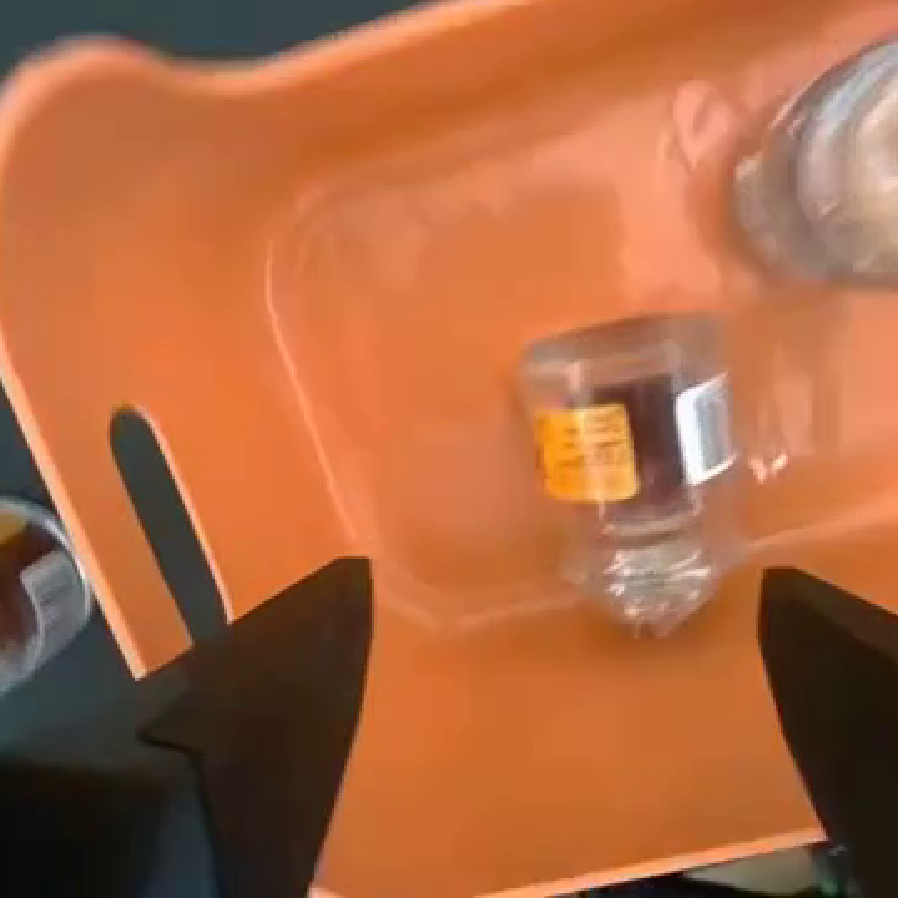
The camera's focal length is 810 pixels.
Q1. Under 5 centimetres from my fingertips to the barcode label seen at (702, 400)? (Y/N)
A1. N

